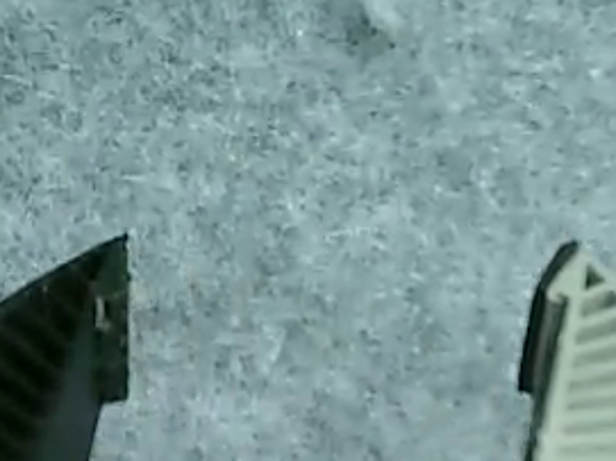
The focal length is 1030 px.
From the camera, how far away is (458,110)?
148 millimetres

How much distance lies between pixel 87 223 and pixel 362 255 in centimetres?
4.0

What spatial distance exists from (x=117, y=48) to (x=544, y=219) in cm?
6.5

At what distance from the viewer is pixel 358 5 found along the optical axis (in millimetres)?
143

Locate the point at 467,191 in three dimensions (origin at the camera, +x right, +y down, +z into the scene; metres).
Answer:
(0.022, -0.006, 0.151)

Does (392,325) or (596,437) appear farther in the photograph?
(392,325)

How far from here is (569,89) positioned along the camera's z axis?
14.8 cm

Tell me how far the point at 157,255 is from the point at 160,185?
0.035 ft

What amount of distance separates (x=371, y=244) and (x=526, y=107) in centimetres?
2.9

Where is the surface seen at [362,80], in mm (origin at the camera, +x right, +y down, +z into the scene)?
(8, -21, 146)

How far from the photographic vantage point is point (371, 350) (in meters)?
0.157

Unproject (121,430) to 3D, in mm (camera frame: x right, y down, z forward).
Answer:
(-28, 30, 158)

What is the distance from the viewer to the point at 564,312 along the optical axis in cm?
12.1

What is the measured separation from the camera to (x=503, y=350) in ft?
0.515

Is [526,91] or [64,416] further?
[526,91]

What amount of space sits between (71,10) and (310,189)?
0.140 ft

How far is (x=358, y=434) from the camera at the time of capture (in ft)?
0.524

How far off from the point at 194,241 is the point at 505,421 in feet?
0.169

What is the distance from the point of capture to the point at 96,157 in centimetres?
14.7

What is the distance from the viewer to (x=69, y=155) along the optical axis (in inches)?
5.80

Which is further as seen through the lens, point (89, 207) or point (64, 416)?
point (89, 207)
